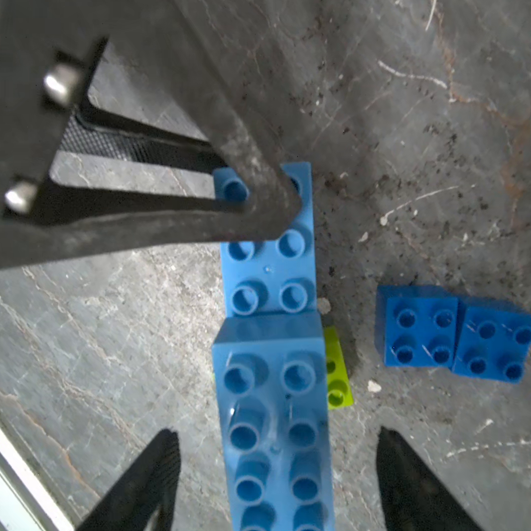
> Moving the long blue lego brick at (268, 349) and the lime green brick at (337, 382) only sideways so that one eclipses the other as seen from the camera, which does the eclipsing, the lime green brick at (337, 382) or the long blue lego brick at (268, 349)?
the long blue lego brick
> After exchanging the positions of the lime green brick at (337, 382) and the long blue lego brick at (268, 349), would the camera see the long blue lego brick at (268, 349) as the more distant of the two?
yes
